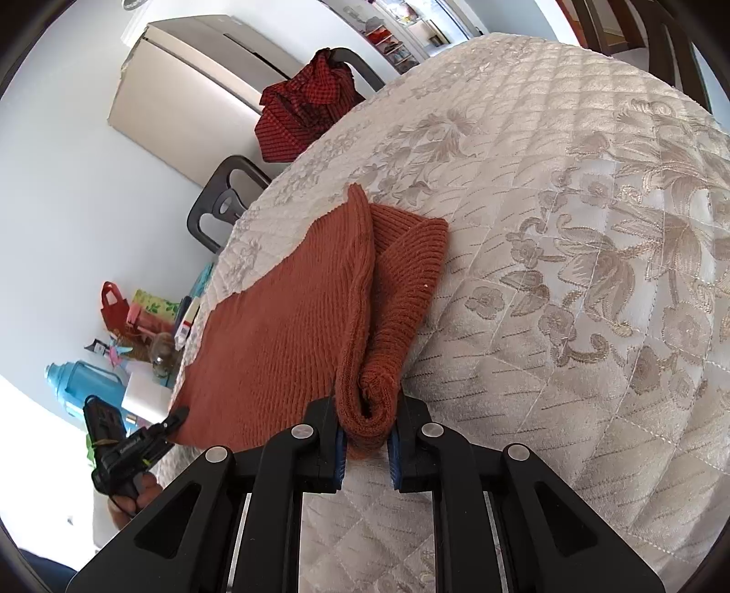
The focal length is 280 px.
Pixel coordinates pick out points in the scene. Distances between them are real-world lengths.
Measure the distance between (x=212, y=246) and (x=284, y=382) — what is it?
1.026 m

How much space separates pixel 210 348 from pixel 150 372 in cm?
47.6

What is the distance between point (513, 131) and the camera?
145 millimetres

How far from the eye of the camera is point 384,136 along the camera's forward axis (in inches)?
11.38

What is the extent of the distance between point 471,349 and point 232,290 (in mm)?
405

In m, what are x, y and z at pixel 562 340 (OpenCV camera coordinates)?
(0.072, 0.012, 0.082)

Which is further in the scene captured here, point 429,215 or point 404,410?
point 429,215

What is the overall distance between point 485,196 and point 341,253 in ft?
0.321

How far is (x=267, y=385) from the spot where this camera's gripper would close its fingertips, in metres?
0.071

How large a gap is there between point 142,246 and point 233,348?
3.433 ft

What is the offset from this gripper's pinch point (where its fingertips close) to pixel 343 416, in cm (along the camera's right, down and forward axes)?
(-0.7, -0.2, -4.6)

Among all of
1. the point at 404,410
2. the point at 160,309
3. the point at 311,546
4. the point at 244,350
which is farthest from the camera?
the point at 160,309

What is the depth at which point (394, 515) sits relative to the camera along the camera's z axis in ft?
0.304

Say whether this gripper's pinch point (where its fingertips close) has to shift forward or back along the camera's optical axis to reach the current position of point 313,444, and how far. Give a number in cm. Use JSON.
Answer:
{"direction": "back", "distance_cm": 5.8}

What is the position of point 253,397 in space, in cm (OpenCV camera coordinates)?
(-7.1, 5.9, 16.7)

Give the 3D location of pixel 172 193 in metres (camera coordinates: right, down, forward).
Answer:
(-0.911, -0.543, 1.041)

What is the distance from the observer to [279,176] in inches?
25.29

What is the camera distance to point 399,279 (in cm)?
13.0

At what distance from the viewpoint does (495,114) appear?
16.7 centimetres

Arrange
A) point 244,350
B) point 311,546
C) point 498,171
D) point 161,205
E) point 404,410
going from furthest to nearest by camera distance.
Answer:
point 161,205, point 244,350, point 498,171, point 311,546, point 404,410

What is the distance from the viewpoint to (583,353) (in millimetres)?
74

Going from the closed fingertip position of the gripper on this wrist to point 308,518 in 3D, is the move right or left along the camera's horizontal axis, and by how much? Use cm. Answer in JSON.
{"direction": "left", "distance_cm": 3.0}

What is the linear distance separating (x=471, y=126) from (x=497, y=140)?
4.2 cm

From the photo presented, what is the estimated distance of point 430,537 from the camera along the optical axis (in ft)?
0.256

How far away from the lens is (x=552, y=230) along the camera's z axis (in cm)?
10.2

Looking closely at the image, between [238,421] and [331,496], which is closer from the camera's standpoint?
[331,496]

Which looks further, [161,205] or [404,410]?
[161,205]
